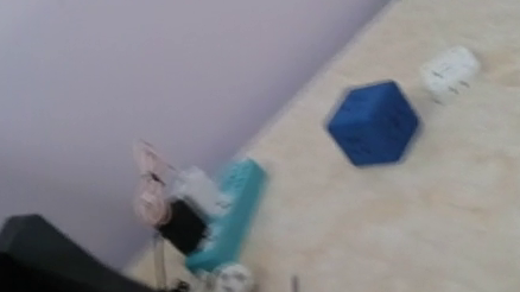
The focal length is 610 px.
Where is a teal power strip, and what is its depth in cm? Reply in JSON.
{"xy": [242, 179], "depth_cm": 68.1}
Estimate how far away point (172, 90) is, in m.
0.803
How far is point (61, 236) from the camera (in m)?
0.213
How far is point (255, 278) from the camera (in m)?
0.581
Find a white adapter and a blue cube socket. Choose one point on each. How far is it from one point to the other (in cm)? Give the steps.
White adapter: pixel (448, 76), depth: about 59.6 cm
Blue cube socket: pixel (374, 124), depth: about 54.6 cm
Difference across the image: about 10.2 cm
Depth difference = 59.6 - 54.6 = 5.0 cm
Straight-line distance = sqrt(difference across the image^2 + depth difference^2) = sqrt(10.2^2 + 5.0^2) = 11.4 cm
